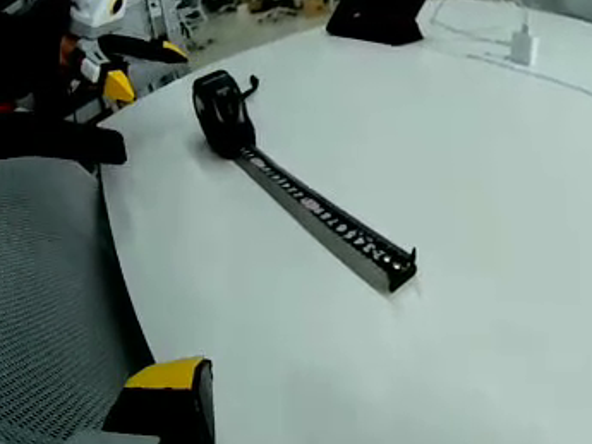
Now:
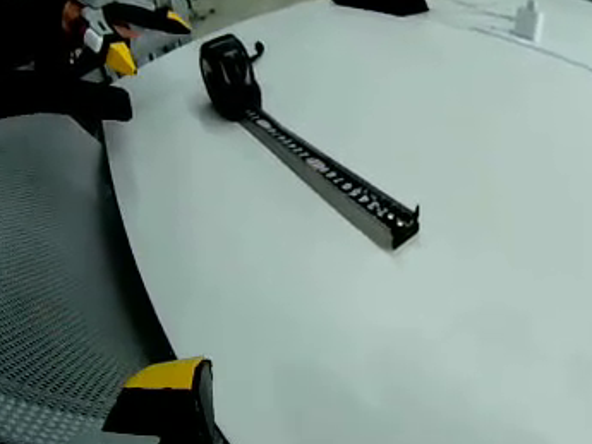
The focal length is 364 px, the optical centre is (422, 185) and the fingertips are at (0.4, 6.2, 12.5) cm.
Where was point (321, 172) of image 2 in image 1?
[316, 213]
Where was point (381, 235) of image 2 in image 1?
[378, 279]
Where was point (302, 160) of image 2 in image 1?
[297, 200]
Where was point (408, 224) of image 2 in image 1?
[405, 267]
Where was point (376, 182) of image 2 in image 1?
[371, 224]
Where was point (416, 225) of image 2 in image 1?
[413, 268]
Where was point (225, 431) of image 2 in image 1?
out of view
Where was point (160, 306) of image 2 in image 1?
[157, 349]
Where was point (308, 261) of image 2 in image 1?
[304, 305]
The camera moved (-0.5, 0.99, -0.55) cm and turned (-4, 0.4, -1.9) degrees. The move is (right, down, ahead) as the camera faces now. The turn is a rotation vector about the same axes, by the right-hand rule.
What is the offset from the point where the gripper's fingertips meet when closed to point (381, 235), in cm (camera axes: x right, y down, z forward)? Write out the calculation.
Match in image 1: (378, 279)
Lens distortion: too large to triangulate
Estimated depth ≈ 23.7 cm
Right of the camera = (x − centre x) × depth ÷ focal length = (381 − 422) × 23.7 ÷ 364 = -2.7 cm
Down from the camera = (y − centre y) × depth ÷ focal length = (235 − 185) × 23.7 ÷ 364 = 3.3 cm
Offset = (right, down, depth) − fingertips = (-2.7, 3.3, 23.7) − (0.4, 6.2, 12.5) = (-3.1, -2.9, 11.2) cm
Is that point where the fingertips would close? no
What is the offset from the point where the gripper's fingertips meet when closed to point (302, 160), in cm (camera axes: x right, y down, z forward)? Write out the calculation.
Match in image 1: (297, 200)
Lens distortion: too large to triangulate
Estimated depth ≈ 28.7 cm
Right of the camera ≈ -9.8 cm
Down from the camera ≈ -2.1 cm
Offset = (right, down, depth) − fingertips = (-9.8, -2.1, 28.7) − (0.4, 6.2, 12.5) = (-10.2, -8.3, 16.2) cm
Is that point where the fingertips would close? no
